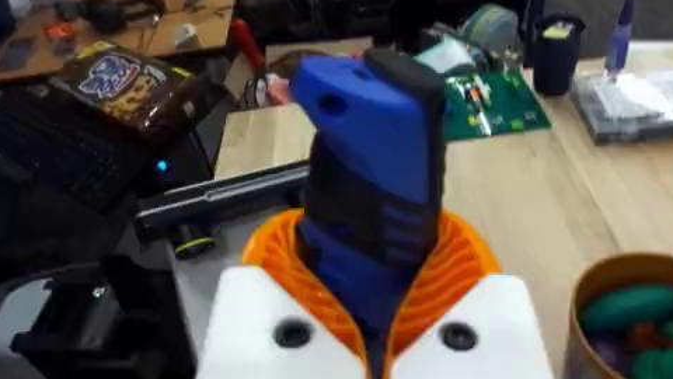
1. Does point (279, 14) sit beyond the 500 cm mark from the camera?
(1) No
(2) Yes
1
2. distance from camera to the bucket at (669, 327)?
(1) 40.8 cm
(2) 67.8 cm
1
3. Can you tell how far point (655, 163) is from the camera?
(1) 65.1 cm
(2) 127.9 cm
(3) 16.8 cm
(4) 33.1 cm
1
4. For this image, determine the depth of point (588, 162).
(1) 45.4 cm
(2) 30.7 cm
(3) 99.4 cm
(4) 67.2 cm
4
